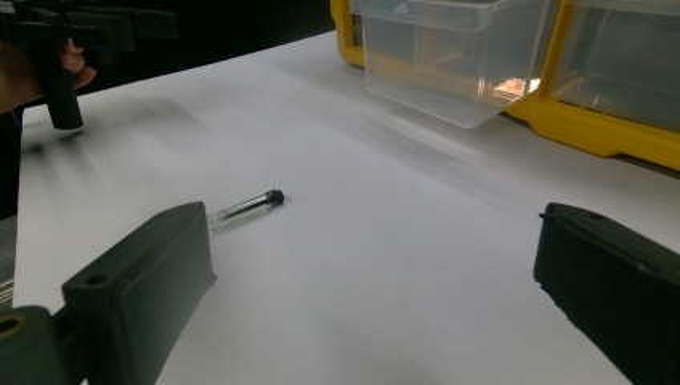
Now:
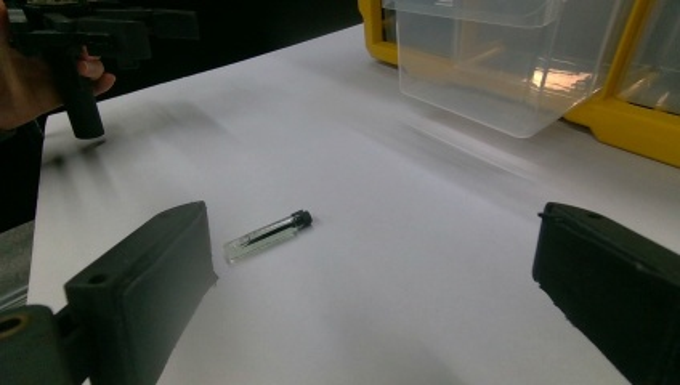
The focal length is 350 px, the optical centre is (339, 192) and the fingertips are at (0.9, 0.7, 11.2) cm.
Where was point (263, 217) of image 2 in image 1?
[240, 197]
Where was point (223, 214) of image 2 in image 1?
[203, 195]
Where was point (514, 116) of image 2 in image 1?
[463, 111]
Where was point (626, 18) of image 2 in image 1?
[553, 29]
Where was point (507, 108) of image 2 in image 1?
[456, 103]
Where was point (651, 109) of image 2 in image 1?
[578, 107]
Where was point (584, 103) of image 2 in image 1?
[522, 101]
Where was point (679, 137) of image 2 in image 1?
[596, 129]
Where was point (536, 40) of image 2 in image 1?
[475, 44]
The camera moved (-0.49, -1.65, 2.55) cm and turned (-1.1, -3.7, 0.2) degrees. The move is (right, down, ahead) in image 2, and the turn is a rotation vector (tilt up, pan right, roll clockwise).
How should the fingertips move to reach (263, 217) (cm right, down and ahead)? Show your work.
In image 1: (240, 197)
Lens distortion: small
Without the rotation = (240, 197) rotated by (1.1, 3.7, -0.2) degrees = (264, 191)
Disparity in y = 191 - 217 = -26 px
Pixels from centre = 191 - 192 = -1 px
Depth = (focal length * move down - pixels from centre * move ahead) / disparity = (350 * (-1.65) - (-1) * 2.55) / (-26) = (-577.5 - (-2.55)) / (-26) = -574.95 / (-26) = 22.1 cm
Right of the camera = (x - centre x) * depth / focal length = (263 - 339) * 22.1 / 350 = -4.8 cm
Down from the camera = (y - centre y) * depth / focal length = (217 - 192) * 22.1 / 350 = 1.6 cm
Offset = (right, down, depth) - fingertips = (-4.8, 1.6, 22.1) - (0.9, 0.7, 11.2) = (-5.7, 0.9, 10.9) cm
Between the fingers? no
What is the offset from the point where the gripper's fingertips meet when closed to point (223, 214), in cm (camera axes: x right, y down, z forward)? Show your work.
In image 1: (203, 195)
Lens distortion: small
Without the rotation = (203, 195) rotated by (1.1, 3.7, -0.2) degrees = (228, 189)
Disparity in y = 189 - 214 = -25 px
Pixels from centre = 189 - 192 = -3 px
Depth = (focal length * move down - pixels from centre * move ahead) / disparity = (350 * (-1.65) - (-3) * 2.55) / (-25) = (-577.5 - (-7.65)) / (-25) = -569.85 / (-25) = 22.8 cm
Right of the camera = (x - centre x) * depth / focal length = (223 - 339) * 22.8 / 350 = -7.6 cm
Down from the camera = (y - centre y) * depth / focal length = (214 - 192) * 22.8 / 350 = 1.4 cm
Offset = (right, down, depth) - fingertips = (-7.6, 1.4, 22.8) - (0.9, 0.7, 11.2) = (-8.5, 0.7, 11.6) cm
Between the fingers? no
